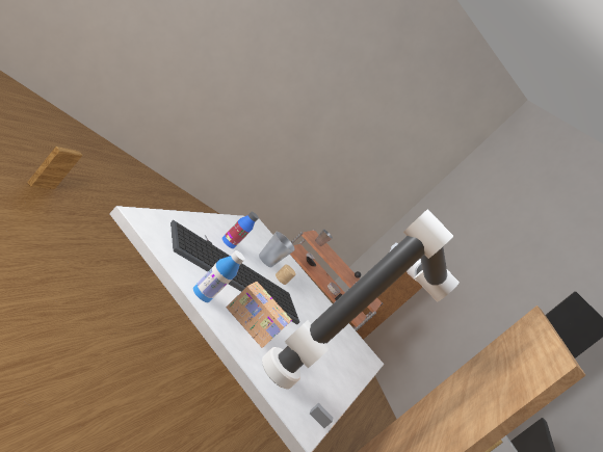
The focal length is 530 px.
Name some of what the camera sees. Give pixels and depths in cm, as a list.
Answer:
- block [321, 416]: 117.5 cm
- keyboard [211, 254]: 137.4 cm
- bottle [239, 230]: 152.6 cm

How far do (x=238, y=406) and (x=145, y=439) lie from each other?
68.1 centimetres

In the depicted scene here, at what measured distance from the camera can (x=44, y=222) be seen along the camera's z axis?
2567 mm

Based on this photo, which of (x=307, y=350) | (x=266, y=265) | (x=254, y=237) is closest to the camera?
(x=307, y=350)

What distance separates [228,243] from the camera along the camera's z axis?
1539 millimetres

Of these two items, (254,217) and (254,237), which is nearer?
(254,217)

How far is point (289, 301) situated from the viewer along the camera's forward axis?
153.3 centimetres

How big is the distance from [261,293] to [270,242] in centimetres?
39.7

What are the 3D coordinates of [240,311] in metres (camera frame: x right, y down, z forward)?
(-0.143, 0.200, 1.244)

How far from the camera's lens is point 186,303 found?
1.157 metres

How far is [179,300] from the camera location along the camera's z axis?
45.81 inches

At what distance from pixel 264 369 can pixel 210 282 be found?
22.6cm

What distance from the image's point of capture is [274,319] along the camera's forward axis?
1.224 meters

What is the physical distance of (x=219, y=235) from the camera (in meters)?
1.559

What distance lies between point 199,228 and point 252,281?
0.703ft

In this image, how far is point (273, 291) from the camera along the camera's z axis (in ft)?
4.930

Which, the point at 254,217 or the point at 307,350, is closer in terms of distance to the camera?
the point at 307,350

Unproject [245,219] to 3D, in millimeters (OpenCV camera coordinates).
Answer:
(-161, -18, 1526)
